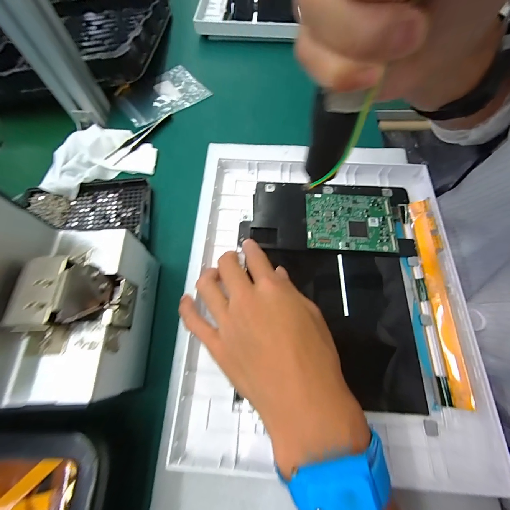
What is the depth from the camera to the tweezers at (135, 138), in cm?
33.4
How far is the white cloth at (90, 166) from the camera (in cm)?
31.0
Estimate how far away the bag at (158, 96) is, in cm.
37.2
